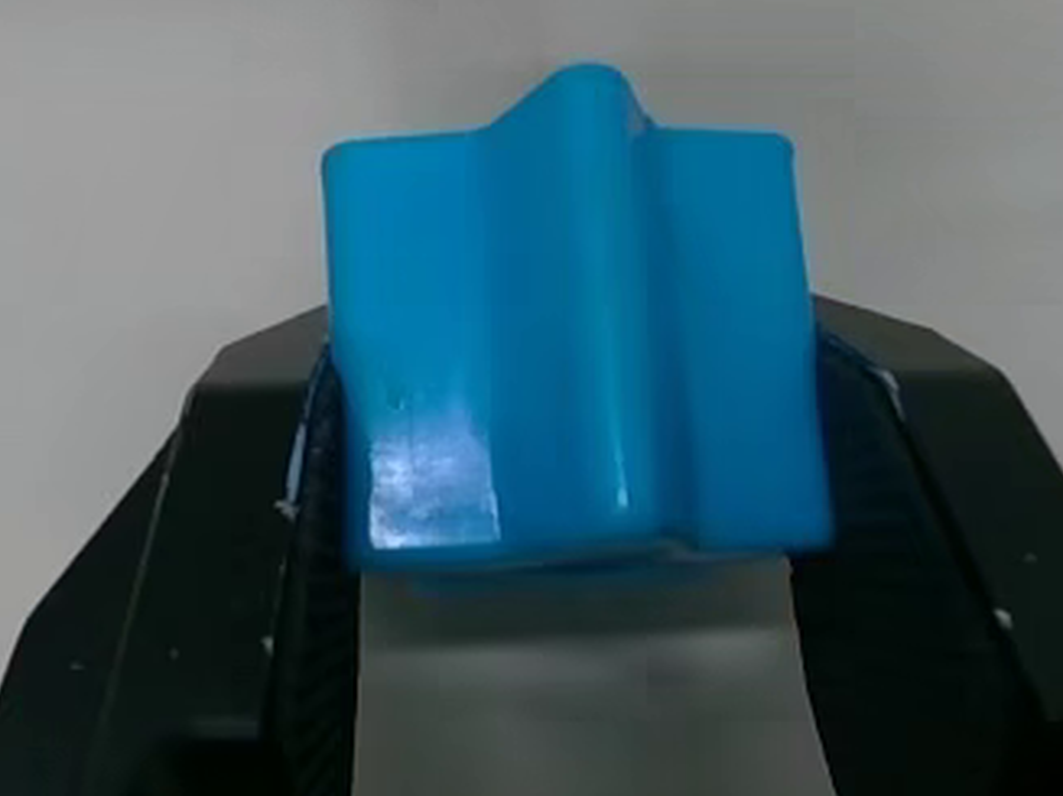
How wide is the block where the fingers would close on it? 31 mm.
